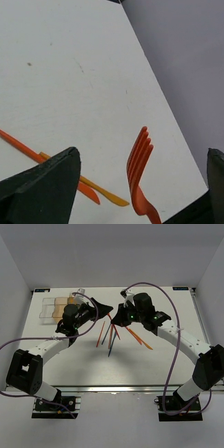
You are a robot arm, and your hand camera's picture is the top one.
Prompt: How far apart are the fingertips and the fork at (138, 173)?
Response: 1.5 cm

